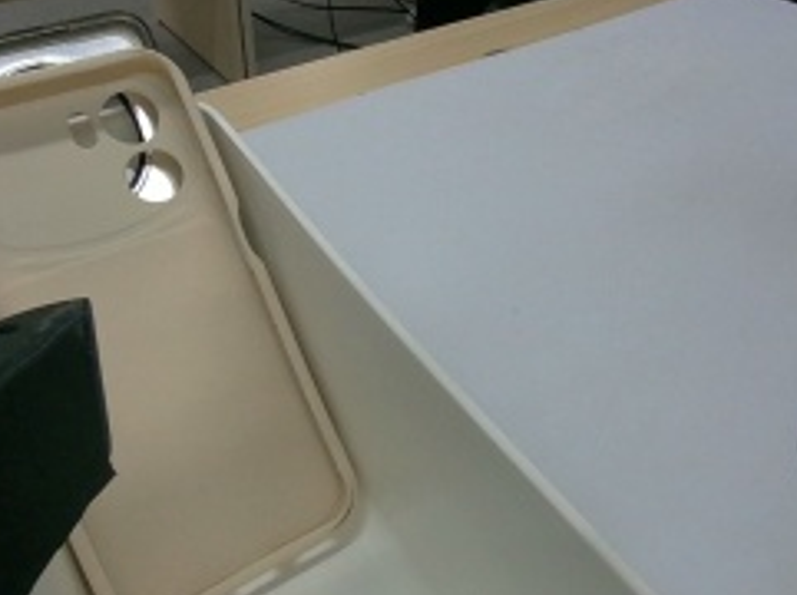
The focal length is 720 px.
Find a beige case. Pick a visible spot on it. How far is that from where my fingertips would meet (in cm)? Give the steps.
Where the fingertips would meet: at (457, 319), depth ≈ 11.4 cm
Beige case: at (229, 494), depth ≈ 22.4 cm
Ahead = object depth − fingertip depth = 22.4 − 11.4 = 11.0 cm
Right of the fingertips ≈ -6.2 cm
Down from the fingertips ≈ 6.2 cm
Distance = √(ahead² + right² + down²) = √(11.0² + (-6.2)² + 6.2²) = 14.1 cm
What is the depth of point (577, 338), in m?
0.31
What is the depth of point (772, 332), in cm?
31.4
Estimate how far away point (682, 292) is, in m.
0.33
